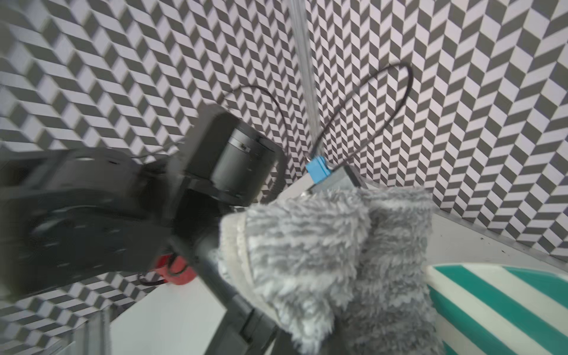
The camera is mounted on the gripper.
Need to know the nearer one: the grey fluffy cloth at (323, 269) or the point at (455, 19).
grey fluffy cloth at (323, 269)
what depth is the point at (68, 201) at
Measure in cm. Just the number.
9.2
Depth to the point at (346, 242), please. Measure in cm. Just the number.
6.7
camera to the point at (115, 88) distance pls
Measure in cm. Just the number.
37.4
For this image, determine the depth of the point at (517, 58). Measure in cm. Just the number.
28.4
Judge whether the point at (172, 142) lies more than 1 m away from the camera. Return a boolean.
false
